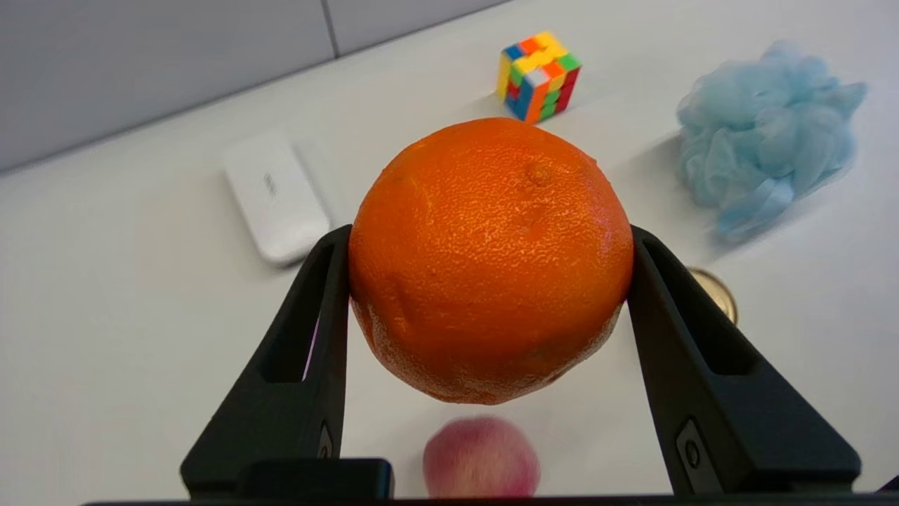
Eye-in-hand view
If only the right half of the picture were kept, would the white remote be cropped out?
yes

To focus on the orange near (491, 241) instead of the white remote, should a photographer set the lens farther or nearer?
nearer

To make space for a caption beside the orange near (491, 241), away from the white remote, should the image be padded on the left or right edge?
right

